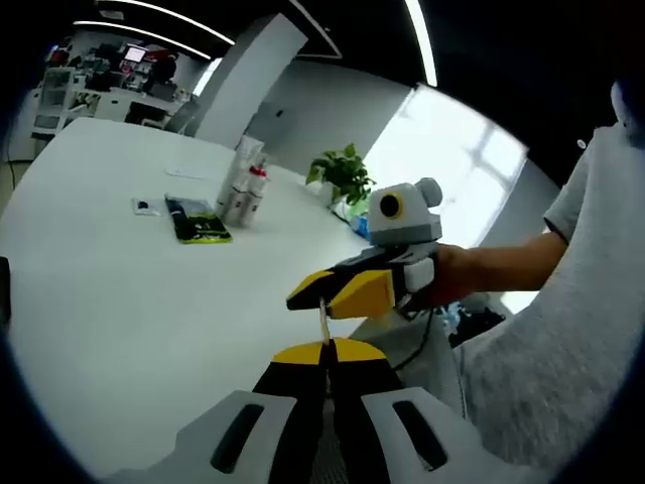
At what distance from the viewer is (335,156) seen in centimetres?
118.6

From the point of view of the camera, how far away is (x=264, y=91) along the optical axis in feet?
8.018

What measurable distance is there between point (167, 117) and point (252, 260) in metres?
2.706

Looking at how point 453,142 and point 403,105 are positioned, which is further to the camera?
point 403,105

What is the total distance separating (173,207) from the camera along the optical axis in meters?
0.341

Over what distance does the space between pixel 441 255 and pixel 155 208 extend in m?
0.467

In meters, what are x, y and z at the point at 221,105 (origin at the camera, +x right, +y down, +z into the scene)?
(-1.384, -1.802, 2.141)

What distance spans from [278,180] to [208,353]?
99.8cm

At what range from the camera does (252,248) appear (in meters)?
0.410

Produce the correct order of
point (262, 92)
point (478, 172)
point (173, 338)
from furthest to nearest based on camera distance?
1. point (262, 92)
2. point (478, 172)
3. point (173, 338)

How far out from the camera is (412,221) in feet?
0.643

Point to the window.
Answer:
[454,151]

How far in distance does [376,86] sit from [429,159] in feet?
4.408

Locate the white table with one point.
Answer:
(121, 303)

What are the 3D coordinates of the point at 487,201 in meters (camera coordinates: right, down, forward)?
(1.758, -0.449, 1.819)

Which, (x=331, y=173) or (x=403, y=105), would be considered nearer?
(x=331, y=173)

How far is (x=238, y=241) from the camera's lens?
15.75 inches

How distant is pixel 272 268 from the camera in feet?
1.297

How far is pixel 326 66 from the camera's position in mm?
2644
